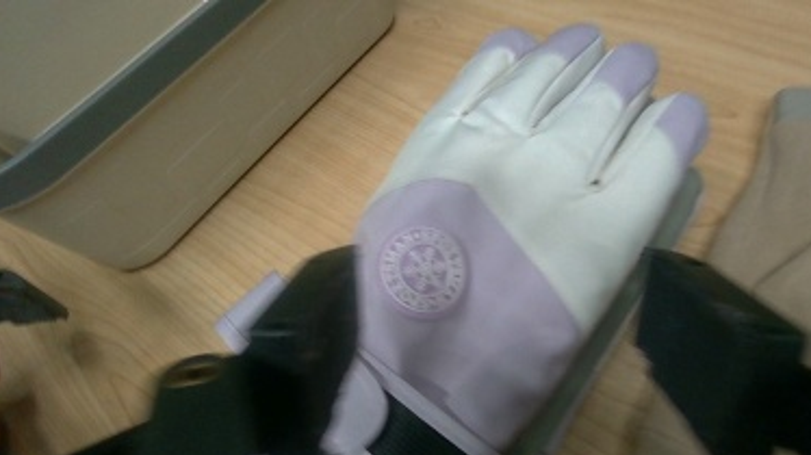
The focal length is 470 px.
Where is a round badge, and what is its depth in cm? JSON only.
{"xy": [423, 258], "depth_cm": 14.8}
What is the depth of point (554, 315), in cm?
14.1
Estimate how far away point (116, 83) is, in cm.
19.5
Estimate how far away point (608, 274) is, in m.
0.147
